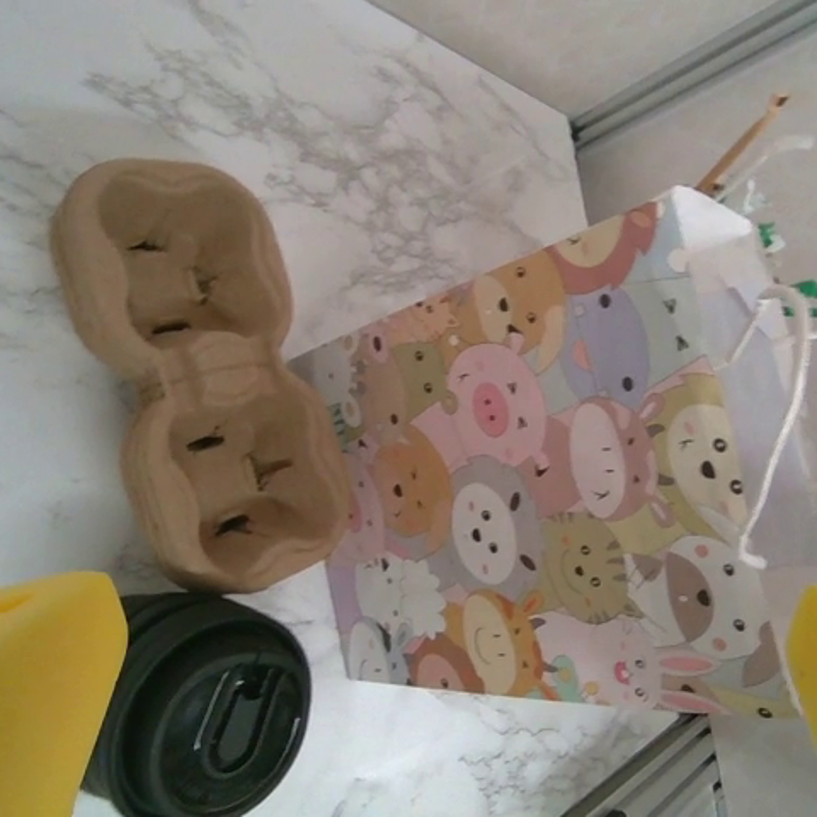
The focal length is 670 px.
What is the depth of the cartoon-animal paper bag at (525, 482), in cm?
31.7
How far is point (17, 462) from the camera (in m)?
0.313
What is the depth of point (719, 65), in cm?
73.6
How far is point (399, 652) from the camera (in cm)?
38.9
